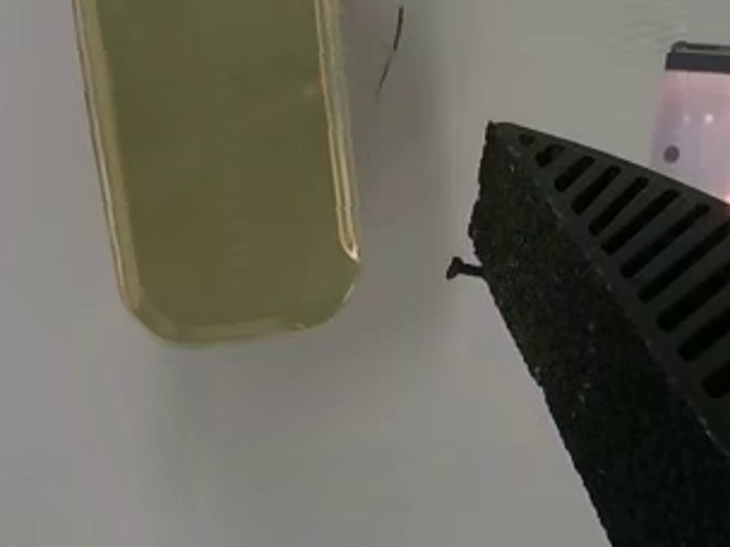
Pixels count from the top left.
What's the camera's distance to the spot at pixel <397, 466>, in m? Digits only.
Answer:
0.264
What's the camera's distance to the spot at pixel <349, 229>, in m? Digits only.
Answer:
0.191
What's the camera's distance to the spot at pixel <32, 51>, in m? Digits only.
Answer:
0.215
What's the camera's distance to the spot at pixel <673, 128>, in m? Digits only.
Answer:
0.252
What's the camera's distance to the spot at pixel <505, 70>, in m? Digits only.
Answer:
0.238
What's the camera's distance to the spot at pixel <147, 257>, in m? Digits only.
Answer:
0.186
